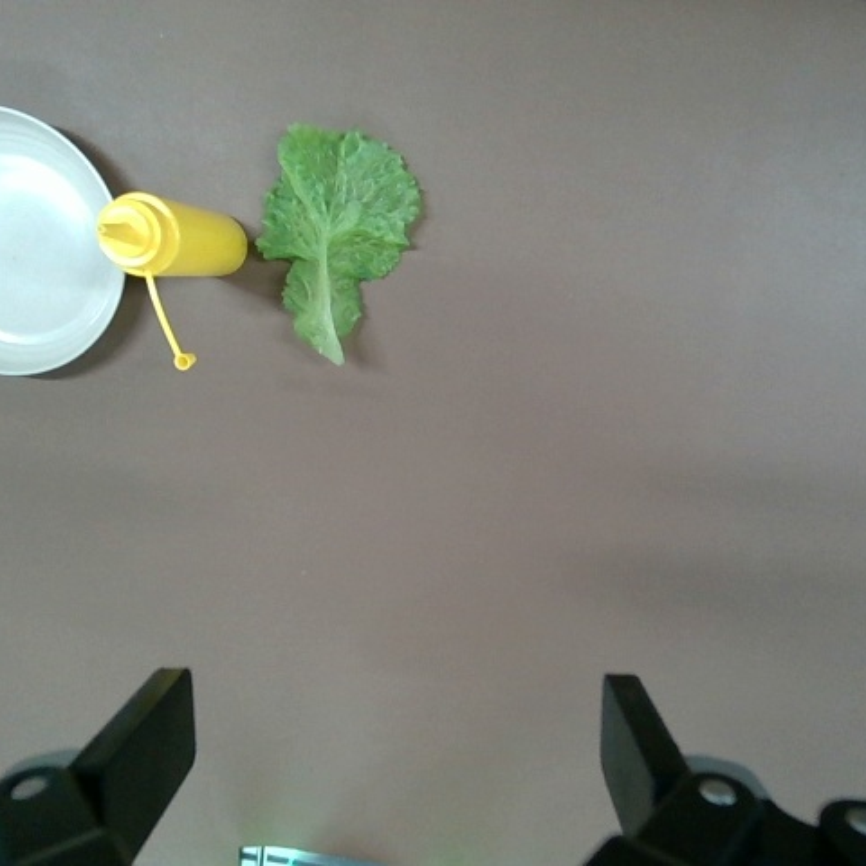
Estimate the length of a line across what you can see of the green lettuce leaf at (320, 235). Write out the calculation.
Actual span ≈ 13.8 cm
Edge pixels: (284, 301), (374, 139)
Apparent span = sqrt((374 - 284)^2 + (301 - 139)^2) = 185 px
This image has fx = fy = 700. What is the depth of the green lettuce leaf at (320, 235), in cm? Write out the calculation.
Depth = focal length * actual span / apparent span = 700 * 13.8 / 185 = 52.2 cm
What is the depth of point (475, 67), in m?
0.507
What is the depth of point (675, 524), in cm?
58.0
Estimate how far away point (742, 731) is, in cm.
62.1
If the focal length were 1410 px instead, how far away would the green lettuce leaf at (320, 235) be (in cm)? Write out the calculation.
Depth = focal length * actual span / apparent span = 1410 * 13.8 / 185 = 105.2 cm
